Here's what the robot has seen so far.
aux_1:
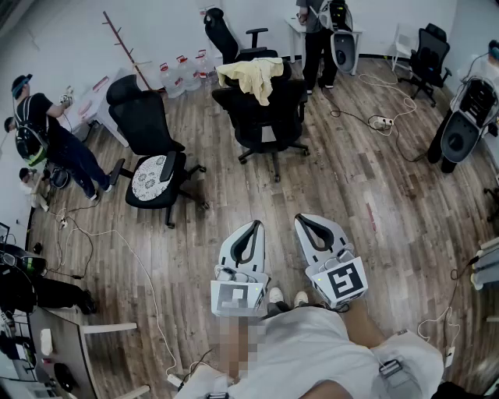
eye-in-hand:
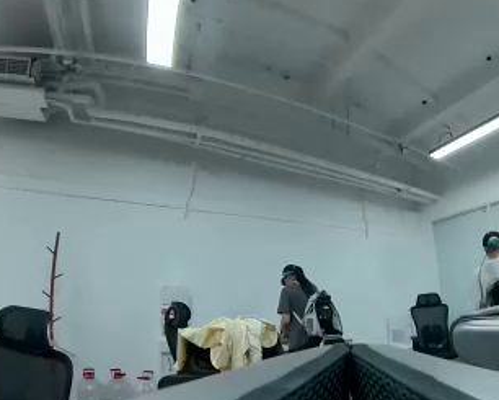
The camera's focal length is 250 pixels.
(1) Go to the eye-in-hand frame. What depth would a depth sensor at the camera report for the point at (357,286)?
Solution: 2.95 m
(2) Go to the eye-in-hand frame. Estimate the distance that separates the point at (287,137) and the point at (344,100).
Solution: 0.96 m
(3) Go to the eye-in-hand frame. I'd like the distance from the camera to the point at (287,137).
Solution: 3.29 m
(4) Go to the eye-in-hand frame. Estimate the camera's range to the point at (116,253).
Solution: 2.46 m
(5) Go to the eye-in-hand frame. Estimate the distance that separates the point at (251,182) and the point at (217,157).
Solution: 0.50 m
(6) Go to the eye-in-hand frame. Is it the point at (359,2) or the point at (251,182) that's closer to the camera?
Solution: the point at (359,2)
